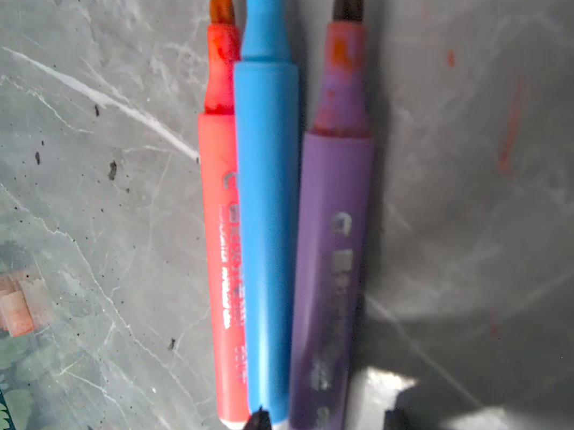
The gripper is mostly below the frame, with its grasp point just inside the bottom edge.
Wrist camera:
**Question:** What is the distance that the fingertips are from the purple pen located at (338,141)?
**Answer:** 7 centimeters

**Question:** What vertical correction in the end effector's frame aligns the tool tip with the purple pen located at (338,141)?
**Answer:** 7 centimeters up

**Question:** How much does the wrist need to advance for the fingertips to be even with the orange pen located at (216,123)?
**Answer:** 3 centimeters

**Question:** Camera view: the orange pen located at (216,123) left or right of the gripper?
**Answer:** left

